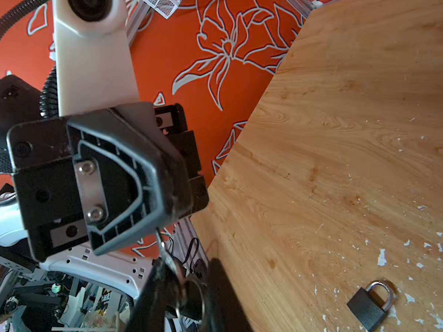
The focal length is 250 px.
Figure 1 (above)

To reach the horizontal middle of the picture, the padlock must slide left.
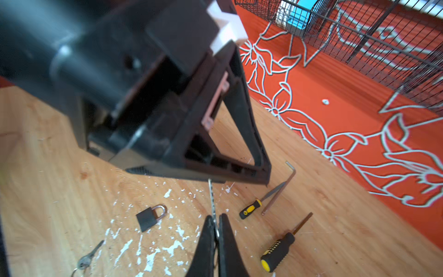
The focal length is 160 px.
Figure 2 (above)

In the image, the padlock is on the left.
